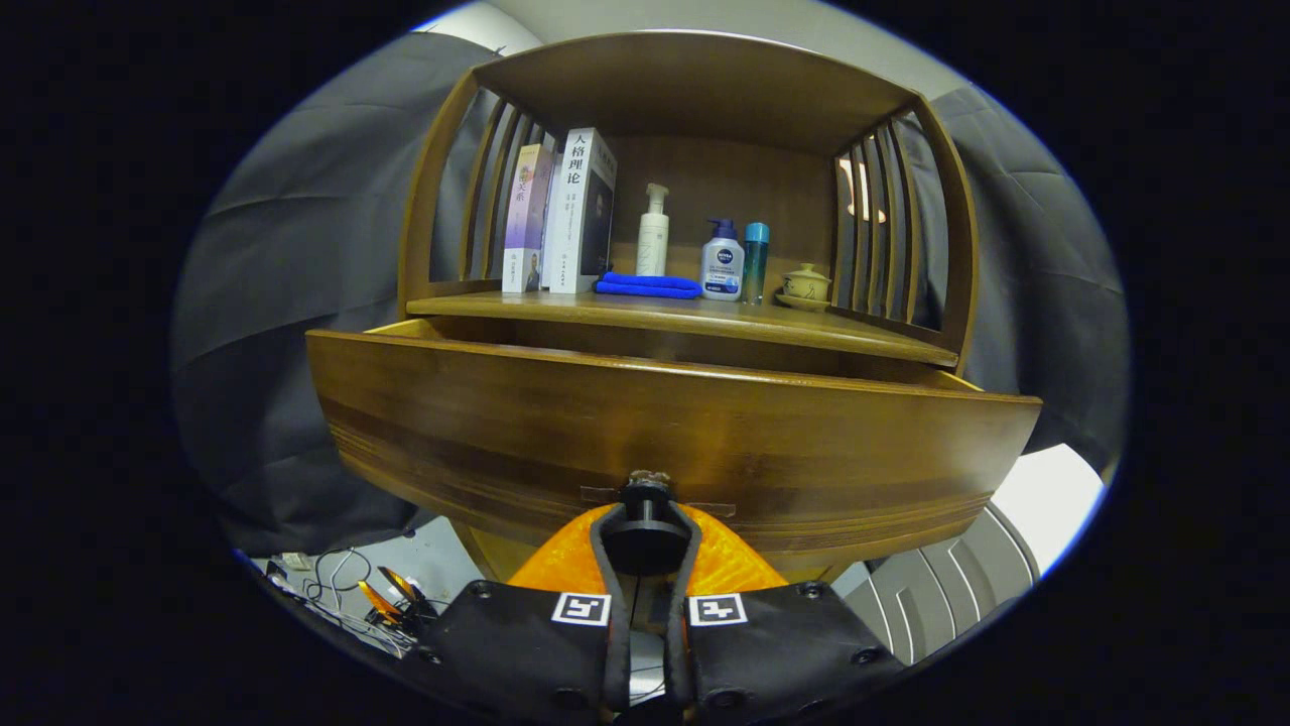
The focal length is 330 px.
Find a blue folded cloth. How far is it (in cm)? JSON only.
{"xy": [648, 286], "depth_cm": 41.4}
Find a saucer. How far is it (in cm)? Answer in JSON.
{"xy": [800, 303], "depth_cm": 46.2}
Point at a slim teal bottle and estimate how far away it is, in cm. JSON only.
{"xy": [755, 262], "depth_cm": 44.8}
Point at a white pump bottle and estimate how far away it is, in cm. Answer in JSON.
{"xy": [653, 232], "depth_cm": 43.9}
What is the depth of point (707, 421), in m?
0.14
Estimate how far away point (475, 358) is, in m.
0.14
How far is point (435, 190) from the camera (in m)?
0.24
